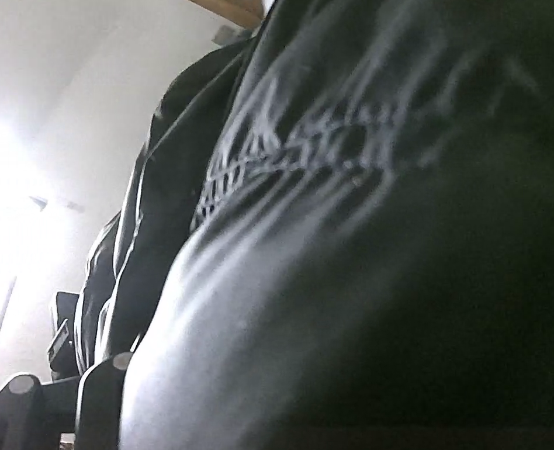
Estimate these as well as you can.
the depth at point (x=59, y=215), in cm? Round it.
150 centimeters
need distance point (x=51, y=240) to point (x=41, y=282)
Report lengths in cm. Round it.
22 centimeters
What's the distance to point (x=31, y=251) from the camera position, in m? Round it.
1.44 meters
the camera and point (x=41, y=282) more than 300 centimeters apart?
no
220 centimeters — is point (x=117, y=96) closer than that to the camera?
yes
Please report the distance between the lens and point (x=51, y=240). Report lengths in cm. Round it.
149 centimeters
